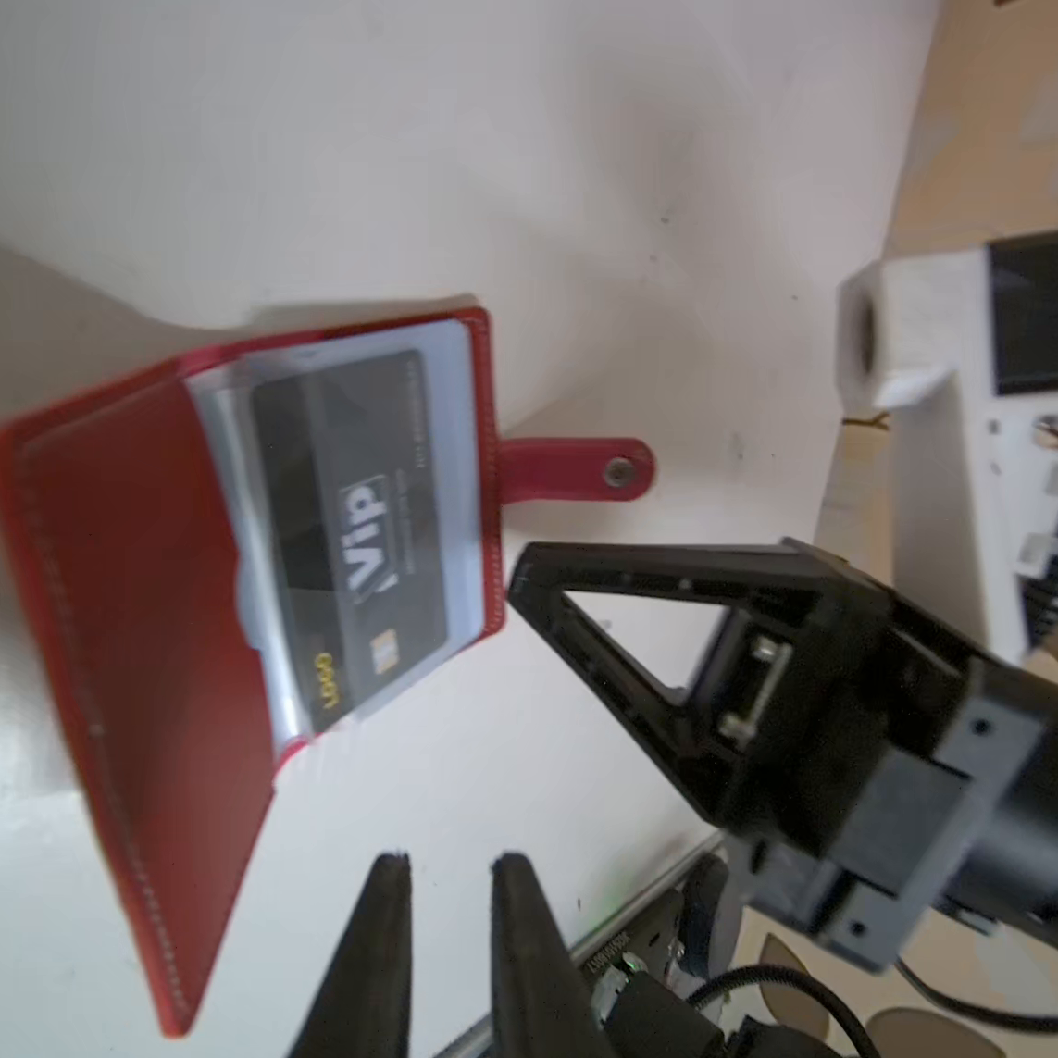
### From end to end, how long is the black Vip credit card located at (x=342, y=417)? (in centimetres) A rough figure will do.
9 centimetres

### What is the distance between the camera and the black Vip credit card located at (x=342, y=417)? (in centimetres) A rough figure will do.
16 centimetres

